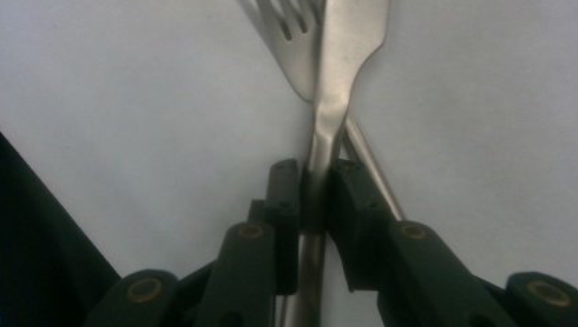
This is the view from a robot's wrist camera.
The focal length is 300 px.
Camera distance of the steel knife located at (x=351, y=25)? A rough figure will do. Reply in plain English.
I'd estimate 3 inches.
If you measured from the camera, would the point at (x=371, y=28) or the point at (x=501, y=29) be closer? Reply in plain English.
The point at (x=371, y=28).
is the fork located at (x=282, y=25) further away than 5 inches from cam
Write 1 for yes and 0 for no.
0
